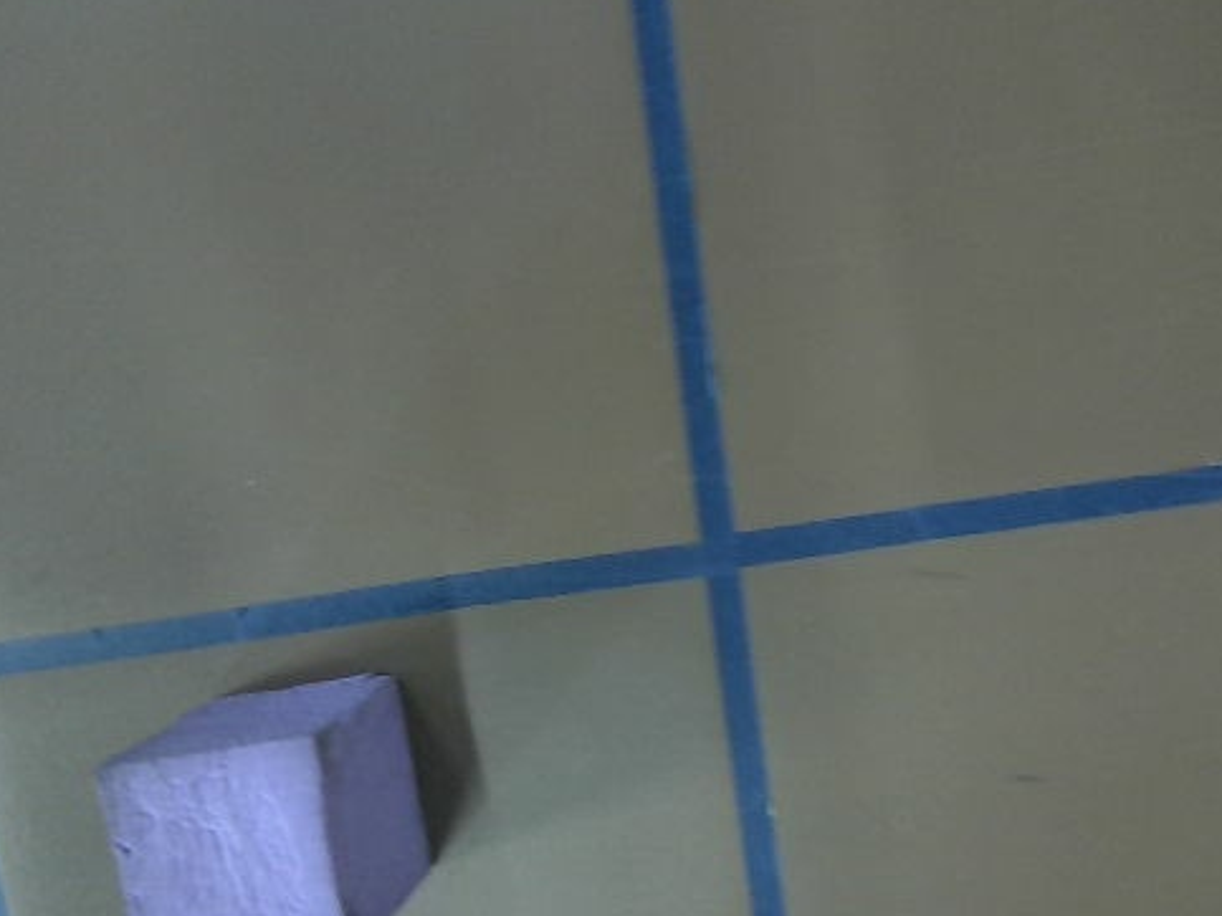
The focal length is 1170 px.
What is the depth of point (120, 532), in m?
0.337
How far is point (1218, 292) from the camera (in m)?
0.307
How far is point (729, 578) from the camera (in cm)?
32.8
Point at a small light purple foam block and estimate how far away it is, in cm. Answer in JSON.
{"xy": [266, 828], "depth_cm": 27.0}
